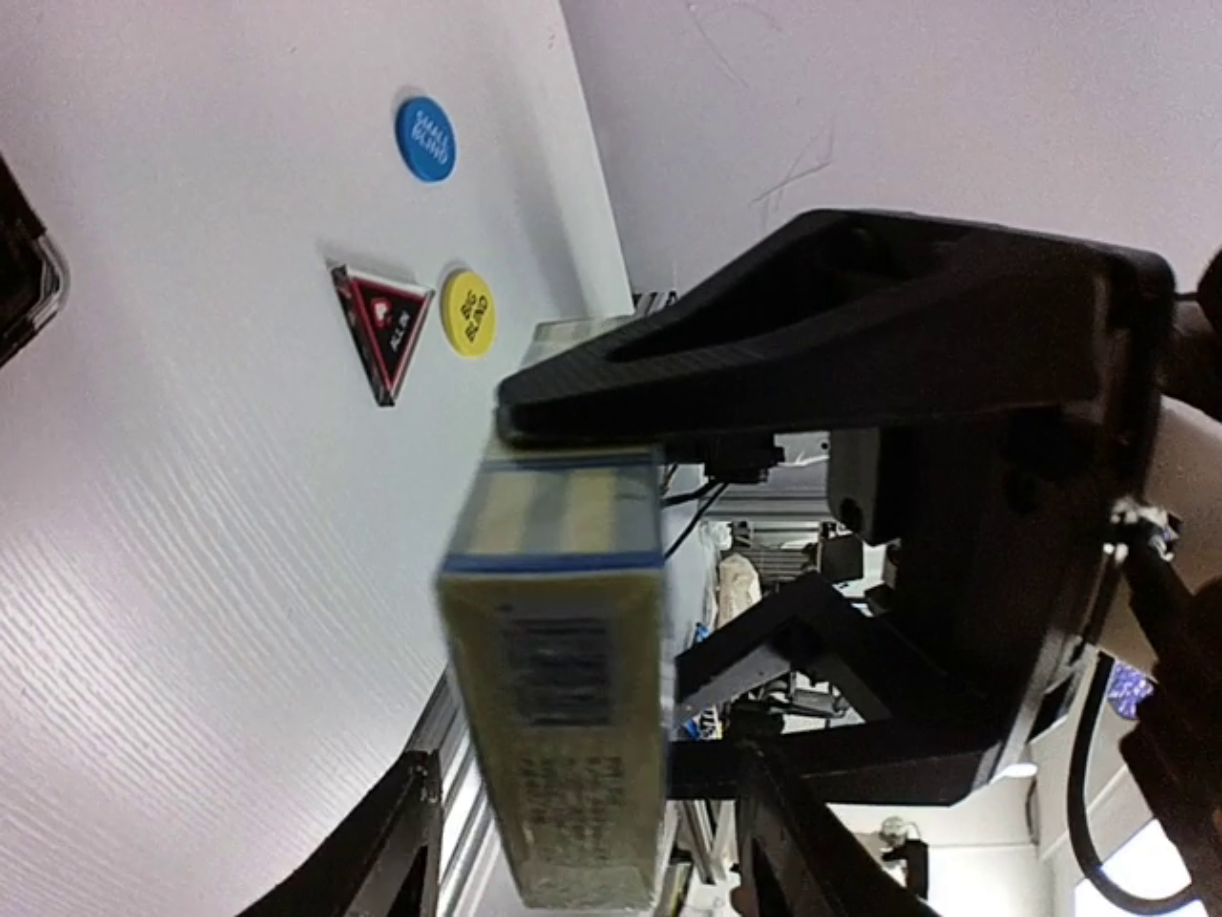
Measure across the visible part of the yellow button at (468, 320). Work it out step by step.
Actual span: about 5.0 cm
Endpoints: (468, 272), (468, 356)
Span in the image = 356 - 272 = 84 px
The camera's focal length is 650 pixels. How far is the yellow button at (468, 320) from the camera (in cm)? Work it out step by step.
Distance from the camera = focal length * actual span / span in the image = 650 * 5.0 / 84 = 38.7 cm
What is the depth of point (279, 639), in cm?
23.2
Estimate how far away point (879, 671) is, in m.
0.122
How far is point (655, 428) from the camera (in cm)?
7.7
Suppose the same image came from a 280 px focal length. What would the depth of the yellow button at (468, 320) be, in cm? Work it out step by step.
Distance from the camera = focal length * actual span / span in the image = 280 * 5.0 / 84 = 16.7 cm
